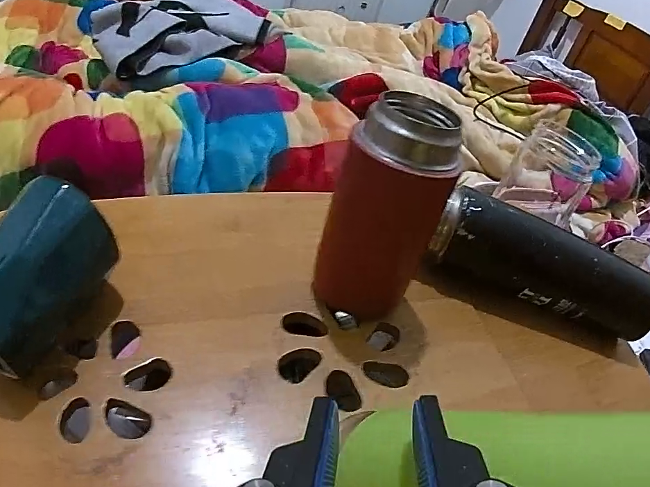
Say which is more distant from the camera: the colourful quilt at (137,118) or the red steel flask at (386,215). the colourful quilt
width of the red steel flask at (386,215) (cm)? roughly 5.7 centimeters
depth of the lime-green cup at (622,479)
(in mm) roughly 85 millimeters
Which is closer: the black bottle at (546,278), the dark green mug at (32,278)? the dark green mug
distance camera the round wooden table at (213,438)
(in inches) roughly 7.3 inches
